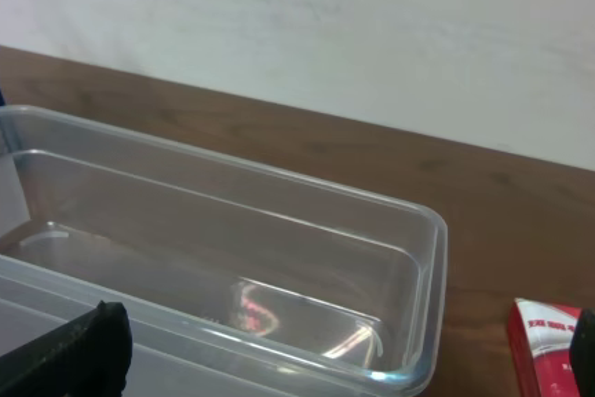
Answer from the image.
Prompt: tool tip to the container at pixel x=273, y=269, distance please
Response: 0.260 meters

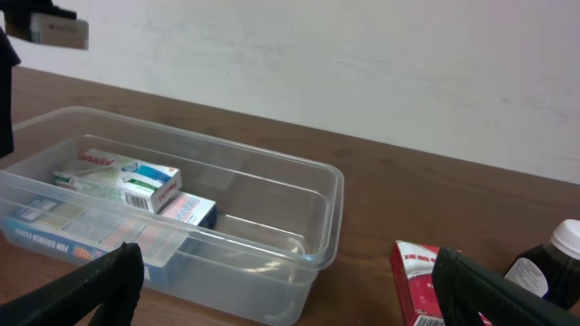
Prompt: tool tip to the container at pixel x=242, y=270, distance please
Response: 0.135 meters

